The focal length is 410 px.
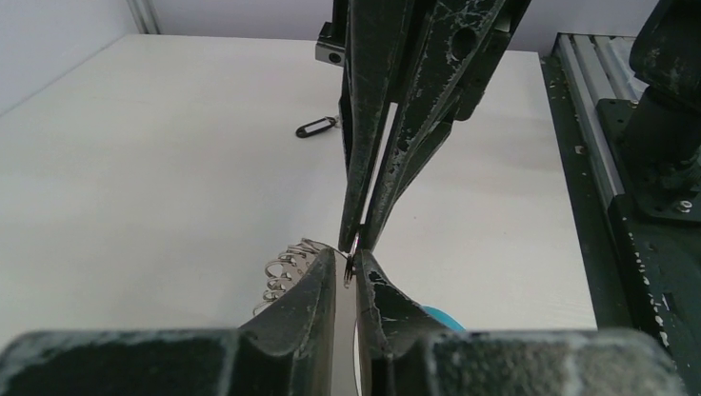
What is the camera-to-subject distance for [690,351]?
26.5 cm

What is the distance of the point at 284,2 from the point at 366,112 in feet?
2.154

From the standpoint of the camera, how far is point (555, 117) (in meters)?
0.498

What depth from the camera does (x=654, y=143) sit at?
37.8 centimetres

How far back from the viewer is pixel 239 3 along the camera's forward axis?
726 mm

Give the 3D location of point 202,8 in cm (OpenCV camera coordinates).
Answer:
(-26.7, -34.2, 74.6)

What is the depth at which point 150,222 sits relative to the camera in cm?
38.4

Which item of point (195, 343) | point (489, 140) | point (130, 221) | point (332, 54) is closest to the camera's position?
point (195, 343)

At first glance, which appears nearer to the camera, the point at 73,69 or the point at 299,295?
the point at 299,295

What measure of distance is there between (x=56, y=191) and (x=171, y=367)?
491mm

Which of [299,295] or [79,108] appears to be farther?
[79,108]

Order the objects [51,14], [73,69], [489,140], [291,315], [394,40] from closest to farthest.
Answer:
[291,315] → [394,40] → [489,140] → [51,14] → [73,69]

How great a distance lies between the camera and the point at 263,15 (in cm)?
73.0

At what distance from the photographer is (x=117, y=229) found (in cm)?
37.9

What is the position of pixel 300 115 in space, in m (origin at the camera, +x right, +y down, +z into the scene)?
(-0.062, -0.101, 0.511)

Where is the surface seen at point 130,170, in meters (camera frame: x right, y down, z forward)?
(-0.239, -0.029, 0.445)

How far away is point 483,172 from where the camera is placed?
16.34 inches

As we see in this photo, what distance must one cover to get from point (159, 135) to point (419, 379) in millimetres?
521

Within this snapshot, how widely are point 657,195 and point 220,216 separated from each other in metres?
0.397

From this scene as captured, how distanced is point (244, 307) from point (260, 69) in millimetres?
409

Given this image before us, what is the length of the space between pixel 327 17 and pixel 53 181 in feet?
1.588

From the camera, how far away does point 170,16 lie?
0.771m
